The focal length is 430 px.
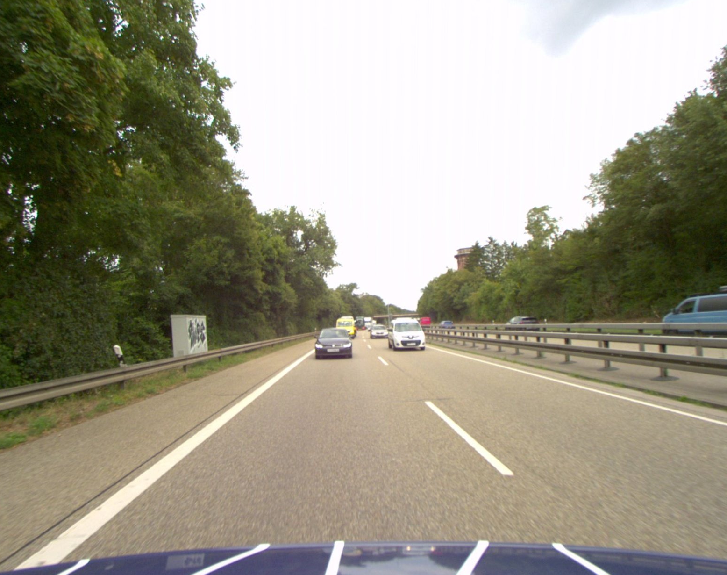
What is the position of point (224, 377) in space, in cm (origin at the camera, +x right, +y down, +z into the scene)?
(-476, 308, 1401)

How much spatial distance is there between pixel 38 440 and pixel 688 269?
39241 mm

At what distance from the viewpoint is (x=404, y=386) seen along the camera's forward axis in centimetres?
1104

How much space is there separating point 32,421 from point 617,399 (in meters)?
11.5

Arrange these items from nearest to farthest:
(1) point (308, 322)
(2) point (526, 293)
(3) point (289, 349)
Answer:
(3) point (289, 349), (2) point (526, 293), (1) point (308, 322)

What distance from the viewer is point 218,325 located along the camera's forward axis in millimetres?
28452

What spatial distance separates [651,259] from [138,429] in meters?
40.6

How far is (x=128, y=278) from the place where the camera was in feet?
73.2

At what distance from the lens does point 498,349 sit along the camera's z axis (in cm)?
1924

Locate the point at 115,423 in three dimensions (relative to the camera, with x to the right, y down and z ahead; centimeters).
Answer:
(-461, 251, 739)

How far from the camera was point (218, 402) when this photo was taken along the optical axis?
9362 millimetres

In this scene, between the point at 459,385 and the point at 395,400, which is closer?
the point at 395,400

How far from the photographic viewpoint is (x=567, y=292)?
4786 cm

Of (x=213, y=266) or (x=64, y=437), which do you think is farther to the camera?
(x=213, y=266)

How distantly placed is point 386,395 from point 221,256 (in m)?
16.5

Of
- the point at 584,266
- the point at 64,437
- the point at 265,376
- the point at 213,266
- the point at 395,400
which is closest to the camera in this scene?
the point at 64,437

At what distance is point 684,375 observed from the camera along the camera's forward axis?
8.44m

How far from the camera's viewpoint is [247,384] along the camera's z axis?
39.6 feet

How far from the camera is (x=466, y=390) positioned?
10180 millimetres

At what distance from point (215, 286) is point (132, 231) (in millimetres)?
13337

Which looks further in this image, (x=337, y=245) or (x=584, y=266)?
(x=337, y=245)

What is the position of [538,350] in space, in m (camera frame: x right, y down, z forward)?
(5.97, 2.24, 14.90)

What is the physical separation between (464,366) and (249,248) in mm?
15306
